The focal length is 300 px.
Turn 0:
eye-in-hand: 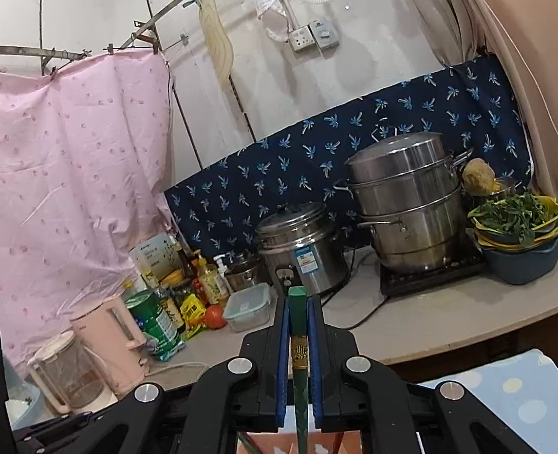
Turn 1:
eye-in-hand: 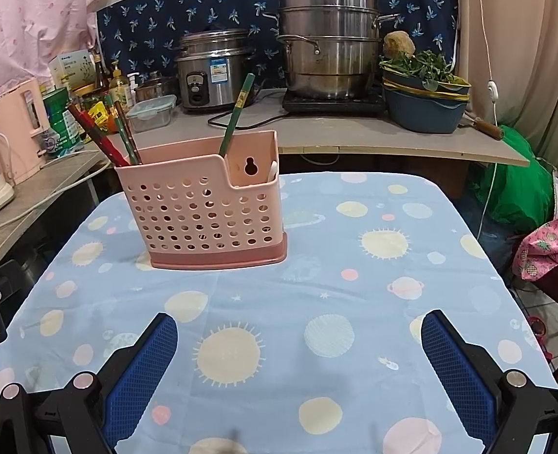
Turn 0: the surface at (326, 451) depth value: 29.9 cm
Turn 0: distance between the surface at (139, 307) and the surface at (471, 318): 85.8 cm
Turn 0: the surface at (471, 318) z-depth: 50.5 cm
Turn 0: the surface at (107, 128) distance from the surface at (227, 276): 75.1 cm
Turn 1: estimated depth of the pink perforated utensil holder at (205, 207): 32.3 cm
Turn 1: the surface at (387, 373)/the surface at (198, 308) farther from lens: the surface at (198, 308)
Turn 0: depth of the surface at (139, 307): 80.5 cm
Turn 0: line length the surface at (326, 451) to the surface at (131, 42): 151.0 cm
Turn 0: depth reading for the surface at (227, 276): 113.4 cm
